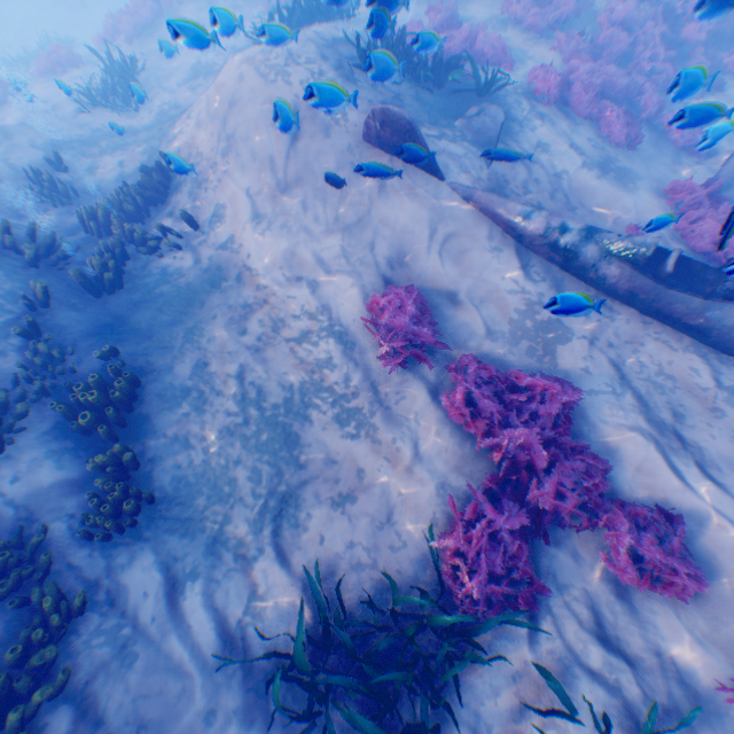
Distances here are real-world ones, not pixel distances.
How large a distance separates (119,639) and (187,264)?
6.58 m

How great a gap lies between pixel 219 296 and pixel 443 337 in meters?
4.44

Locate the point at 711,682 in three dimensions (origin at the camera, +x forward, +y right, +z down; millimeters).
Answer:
(4203, 3947, 3619)

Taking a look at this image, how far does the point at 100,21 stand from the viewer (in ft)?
89.9

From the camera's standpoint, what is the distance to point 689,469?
5.48 meters

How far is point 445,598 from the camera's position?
496 centimetres

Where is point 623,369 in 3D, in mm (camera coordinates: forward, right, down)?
(6266, 4376, 49)

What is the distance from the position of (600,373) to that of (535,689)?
462cm

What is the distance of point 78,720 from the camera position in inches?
171

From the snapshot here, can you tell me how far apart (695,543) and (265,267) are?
819cm

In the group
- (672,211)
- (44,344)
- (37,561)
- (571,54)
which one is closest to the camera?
(37,561)

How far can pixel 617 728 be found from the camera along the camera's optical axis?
411cm

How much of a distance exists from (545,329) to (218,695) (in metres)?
7.32

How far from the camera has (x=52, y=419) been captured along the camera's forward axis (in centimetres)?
620

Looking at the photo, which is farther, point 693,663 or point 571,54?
point 571,54

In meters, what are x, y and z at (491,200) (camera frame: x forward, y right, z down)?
(7.18, 2.43, -3.26)

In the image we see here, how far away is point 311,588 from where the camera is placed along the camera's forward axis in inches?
204

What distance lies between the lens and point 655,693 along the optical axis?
423 cm

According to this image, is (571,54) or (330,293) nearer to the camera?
(330,293)

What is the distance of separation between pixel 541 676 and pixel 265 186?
949 centimetres

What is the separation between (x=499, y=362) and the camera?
20.6 ft

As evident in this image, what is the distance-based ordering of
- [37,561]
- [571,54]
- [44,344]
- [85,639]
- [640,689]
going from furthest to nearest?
[571,54] > [44,344] > [37,561] > [85,639] > [640,689]

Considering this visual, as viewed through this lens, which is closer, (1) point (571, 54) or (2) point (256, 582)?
(2) point (256, 582)
